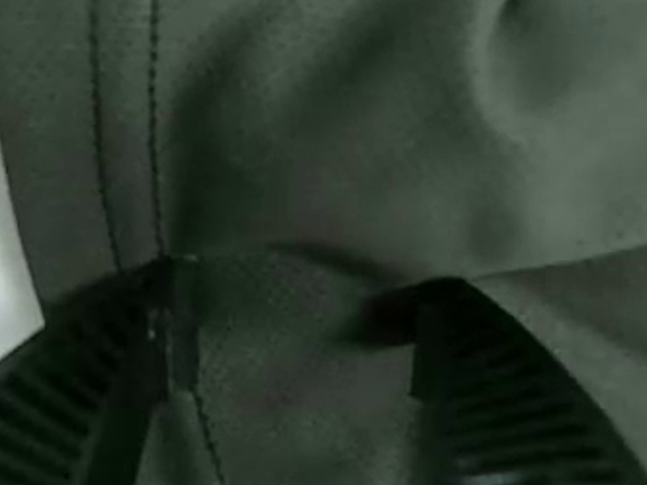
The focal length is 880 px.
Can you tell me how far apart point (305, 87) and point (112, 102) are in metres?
0.026

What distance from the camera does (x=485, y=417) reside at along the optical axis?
0.099 meters

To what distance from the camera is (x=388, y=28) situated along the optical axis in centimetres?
11.6

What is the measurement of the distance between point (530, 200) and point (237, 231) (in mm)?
41

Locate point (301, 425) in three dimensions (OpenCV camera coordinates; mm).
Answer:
(-4, 29, 144)

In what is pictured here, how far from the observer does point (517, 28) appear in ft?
0.397

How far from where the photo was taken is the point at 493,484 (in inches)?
3.56

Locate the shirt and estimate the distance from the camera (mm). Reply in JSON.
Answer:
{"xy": [350, 81], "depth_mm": 119}

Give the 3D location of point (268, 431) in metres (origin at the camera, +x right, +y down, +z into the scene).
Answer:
(-0.009, 0.030, 0.144)

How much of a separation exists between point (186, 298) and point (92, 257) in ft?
0.048

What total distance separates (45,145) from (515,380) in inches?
2.63

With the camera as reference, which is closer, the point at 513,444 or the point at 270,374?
the point at 513,444

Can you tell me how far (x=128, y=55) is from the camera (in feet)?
0.365

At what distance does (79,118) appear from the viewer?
0.378ft

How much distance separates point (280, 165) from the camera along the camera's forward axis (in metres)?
0.122

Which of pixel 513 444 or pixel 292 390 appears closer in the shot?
pixel 513 444

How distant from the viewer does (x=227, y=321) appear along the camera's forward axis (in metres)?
0.136

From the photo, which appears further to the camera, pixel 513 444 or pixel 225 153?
pixel 225 153
